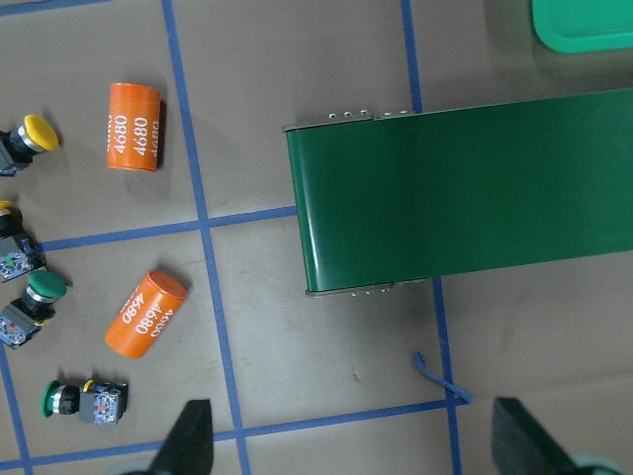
(1) Which of the orange cylinder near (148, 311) and the green-capped button near (46, 284) is the more distant one from the gripper's fingertips?
Solution: green-capped button
(2) Against the orange cylinder, is the yellow-capped button near (38, 129) positioned right or left in this shot?
Solution: left
(3) Ignoring left and right, is the yellow-capped button near (38, 129) up or down from the orange cylinder in the picture?
Solution: up
